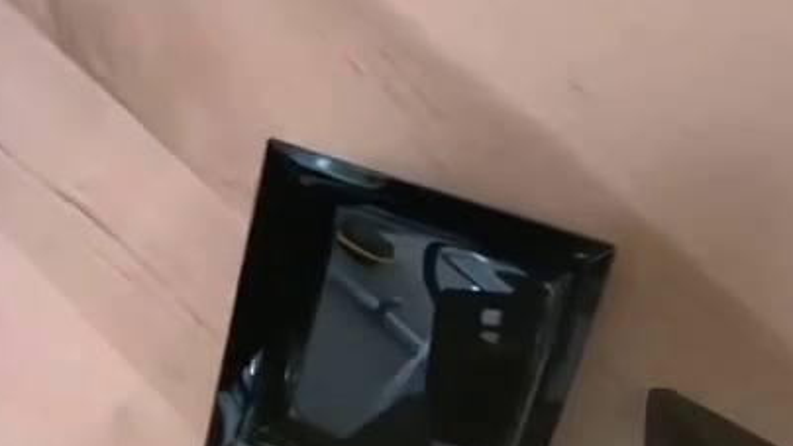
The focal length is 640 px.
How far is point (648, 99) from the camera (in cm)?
10.3
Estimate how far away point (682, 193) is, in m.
0.103
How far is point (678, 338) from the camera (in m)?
0.106
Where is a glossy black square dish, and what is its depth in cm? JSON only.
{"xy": [417, 297], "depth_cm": 11.2}
